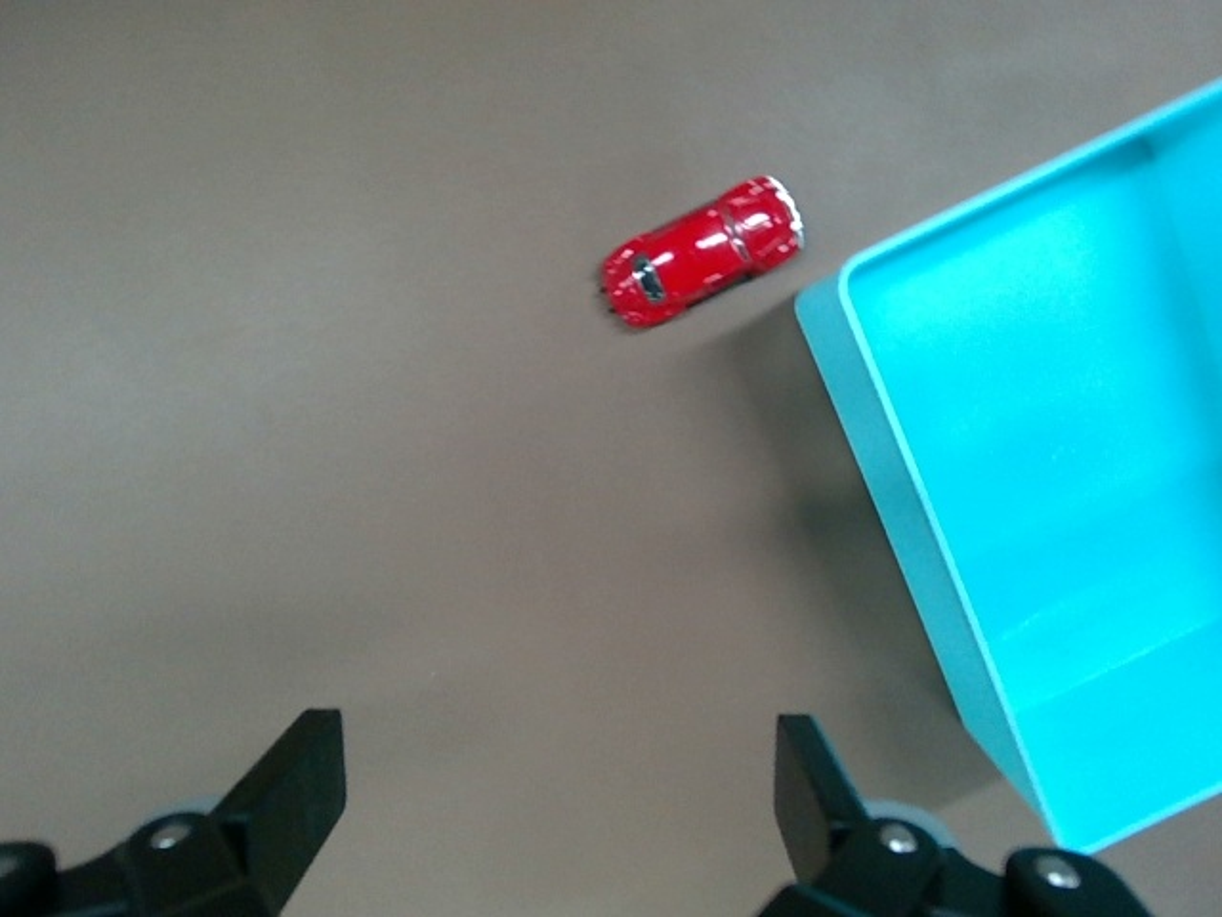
> Would cropping away the right half of this picture keep the part of the blue box at column 1020, row 352 in view?
no
> If the blue box at column 1020, row 352 were knocked straight sideways toward the closer of the photo's left and right edges, which edge would it head for, left or right?
right
